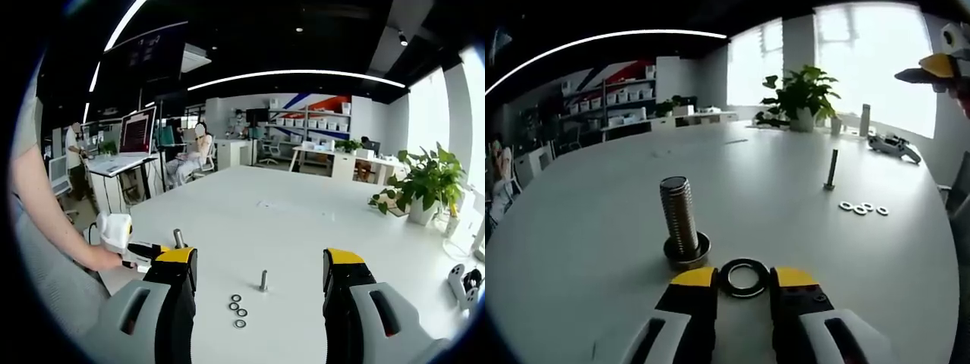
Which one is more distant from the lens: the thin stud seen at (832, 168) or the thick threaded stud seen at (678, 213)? The thin stud
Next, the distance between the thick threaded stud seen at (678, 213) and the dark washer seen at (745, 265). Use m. 0.061 meters
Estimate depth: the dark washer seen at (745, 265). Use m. 0.123 meters
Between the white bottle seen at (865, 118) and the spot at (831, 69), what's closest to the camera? The white bottle seen at (865, 118)
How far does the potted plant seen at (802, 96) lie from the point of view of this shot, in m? 0.724 meters
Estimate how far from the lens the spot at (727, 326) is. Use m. 0.082 meters
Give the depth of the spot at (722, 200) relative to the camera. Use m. 0.221 meters
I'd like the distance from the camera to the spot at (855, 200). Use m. 0.206 meters
